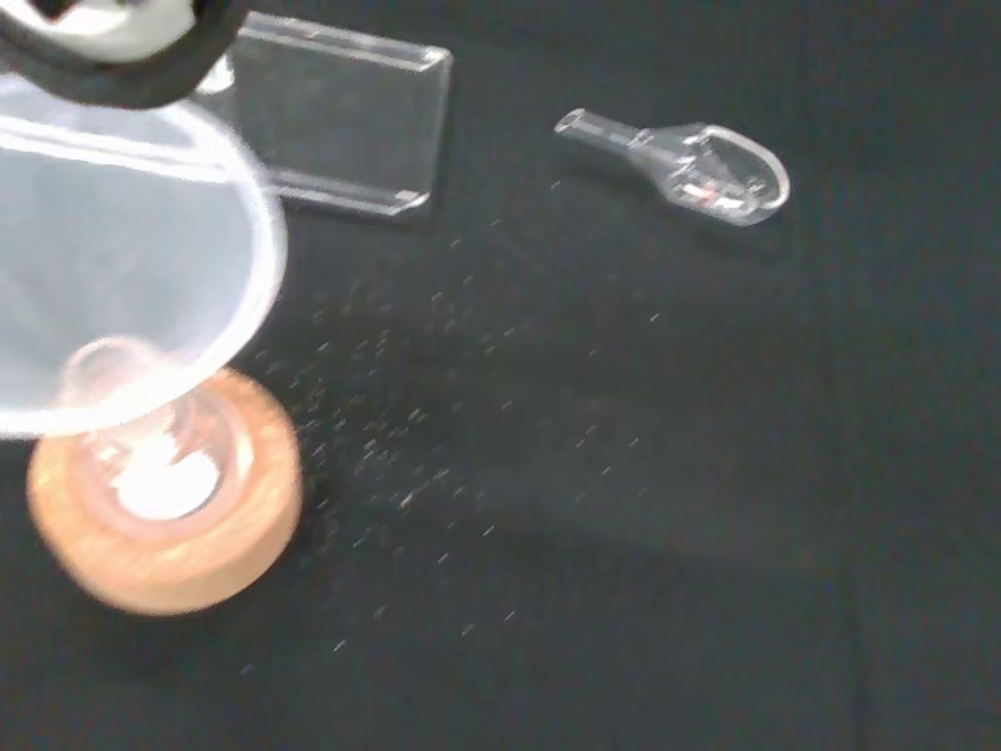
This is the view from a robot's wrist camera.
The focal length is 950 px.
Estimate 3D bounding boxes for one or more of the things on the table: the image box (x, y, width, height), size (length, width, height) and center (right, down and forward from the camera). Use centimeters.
round wooden base: [28, 369, 274, 246], [7.8, 6.4, 3.2], [-10.3, 4.3, 31.2] cm
clear plastic scoop: [554, 110, 236, 117], [10.8, 3.4, 2.1], [7.9, -10.0, 44.0] cm

